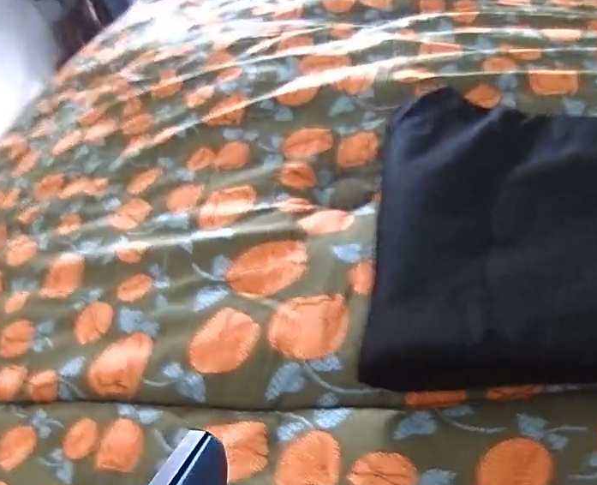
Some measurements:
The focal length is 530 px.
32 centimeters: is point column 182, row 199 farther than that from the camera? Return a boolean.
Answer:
true
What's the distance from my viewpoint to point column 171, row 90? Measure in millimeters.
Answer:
approximately 598 millimeters
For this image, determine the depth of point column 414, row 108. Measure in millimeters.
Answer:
approximately 416 millimeters
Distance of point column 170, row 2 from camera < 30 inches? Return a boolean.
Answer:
false
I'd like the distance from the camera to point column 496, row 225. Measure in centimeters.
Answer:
approximately 30.6 centimeters
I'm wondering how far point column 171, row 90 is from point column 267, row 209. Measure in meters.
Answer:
approximately 0.274 meters
